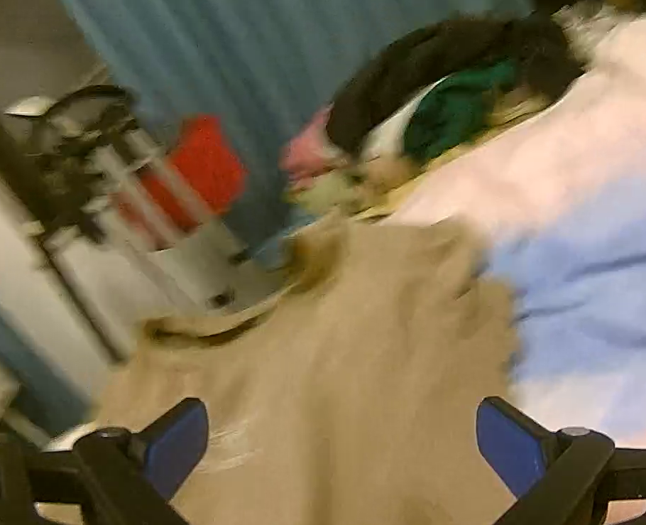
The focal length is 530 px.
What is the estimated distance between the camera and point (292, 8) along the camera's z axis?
135.5 cm

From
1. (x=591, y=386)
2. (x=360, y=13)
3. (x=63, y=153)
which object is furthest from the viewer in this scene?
(x=360, y=13)

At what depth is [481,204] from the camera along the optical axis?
431mm

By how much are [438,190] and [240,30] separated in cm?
109.3

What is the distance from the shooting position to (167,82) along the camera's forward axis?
1375mm

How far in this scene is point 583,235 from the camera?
1.082ft

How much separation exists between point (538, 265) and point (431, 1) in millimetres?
1303

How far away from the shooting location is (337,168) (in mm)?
1126

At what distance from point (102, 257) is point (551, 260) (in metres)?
1.571

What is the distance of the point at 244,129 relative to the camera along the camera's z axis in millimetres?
1431

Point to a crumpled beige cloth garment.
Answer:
[326,352]

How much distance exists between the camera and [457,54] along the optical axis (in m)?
1.050

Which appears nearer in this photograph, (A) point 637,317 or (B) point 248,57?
(A) point 637,317

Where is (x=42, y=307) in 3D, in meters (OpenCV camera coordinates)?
(-1.010, 0.154, 1.709)

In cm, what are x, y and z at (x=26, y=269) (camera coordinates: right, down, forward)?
(-105.1, 1.6, 166.4)

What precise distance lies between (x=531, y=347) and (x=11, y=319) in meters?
1.910

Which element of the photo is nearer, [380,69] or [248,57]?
[380,69]

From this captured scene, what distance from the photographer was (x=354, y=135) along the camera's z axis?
3.601 ft
